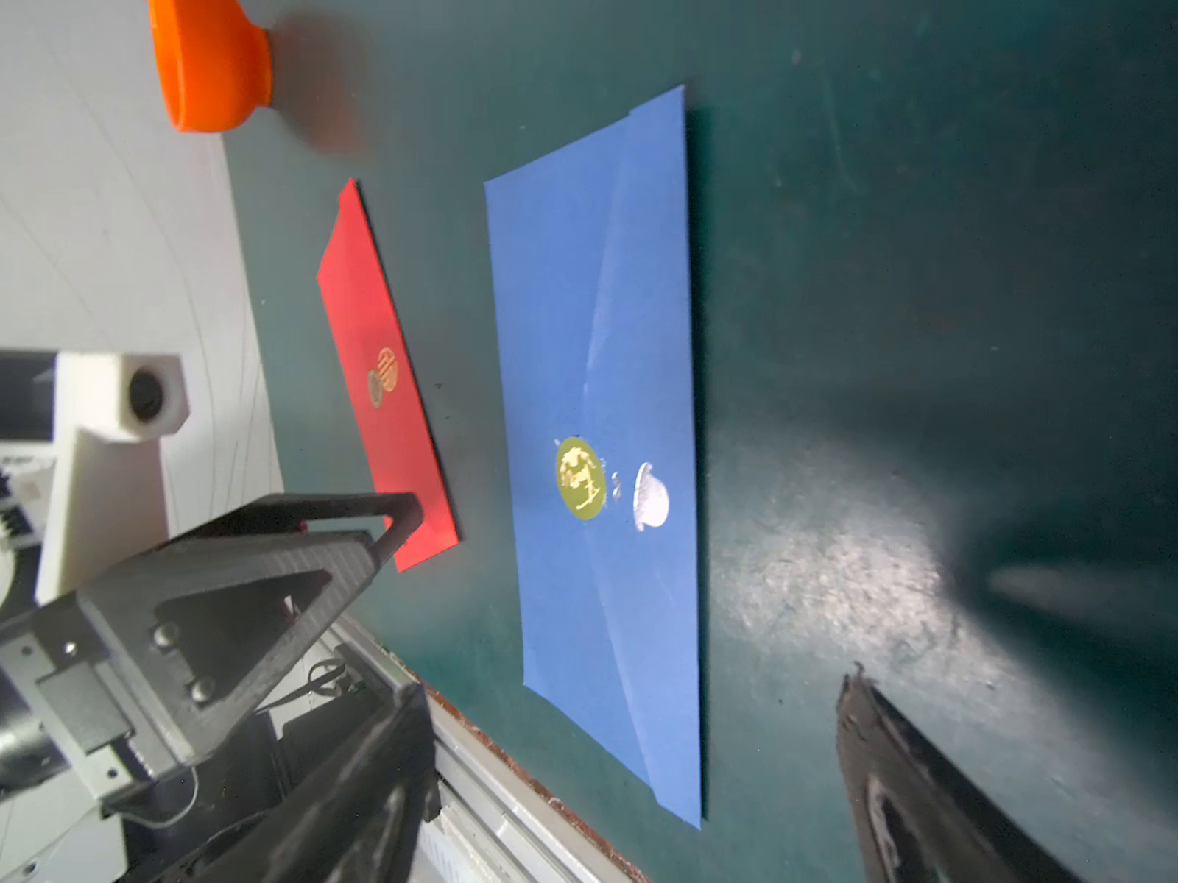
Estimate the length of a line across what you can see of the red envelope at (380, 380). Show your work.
True span: about 22.1 cm
Endpoints: (336, 221), (429, 557)
Apparent span = sqrt((429 - 336)^2 + (557 - 221)^2) = 349 px
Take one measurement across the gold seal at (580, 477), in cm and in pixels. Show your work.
True span: about 3.1 cm
Endpoints: (571, 437), (590, 518)
Apparent span = sqrt((590 - 571)^2 + (518 - 437)^2) = 83 px
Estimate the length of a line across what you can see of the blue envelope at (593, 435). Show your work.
True span: about 21.9 cm
Endpoints: (584, 138), (604, 746)
Apparent span = sqrt((604 - 584)^2 + (746 - 138)^2) = 608 px
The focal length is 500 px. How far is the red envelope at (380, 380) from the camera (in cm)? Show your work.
Distance = focal length * true span / apparent span = 500 * 22.1 / 349 = 31.7 cm
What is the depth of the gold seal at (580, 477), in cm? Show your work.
Distance = focal length * true span / apparent span = 500 * 3.1 / 83 = 18.7 cm
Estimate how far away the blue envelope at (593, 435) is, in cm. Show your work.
Distance = focal length * true span / apparent span = 500 * 21.9 / 608 = 18.0 cm
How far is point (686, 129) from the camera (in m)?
0.14
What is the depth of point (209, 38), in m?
0.34
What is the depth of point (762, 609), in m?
0.14
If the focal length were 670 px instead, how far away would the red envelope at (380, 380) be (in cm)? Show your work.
Distance = focal length * true span / apparent span = 670 * 22.1 / 349 = 42.4 cm
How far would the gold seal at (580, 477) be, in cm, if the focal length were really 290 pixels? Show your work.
Distance = focal length * true span / apparent span = 290 * 3.1 / 83 = 10.8 cm
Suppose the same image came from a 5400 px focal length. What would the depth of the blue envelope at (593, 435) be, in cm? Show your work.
Distance = focal length * true span / apparent span = 5400 * 21.9 / 608 = 194.5 cm
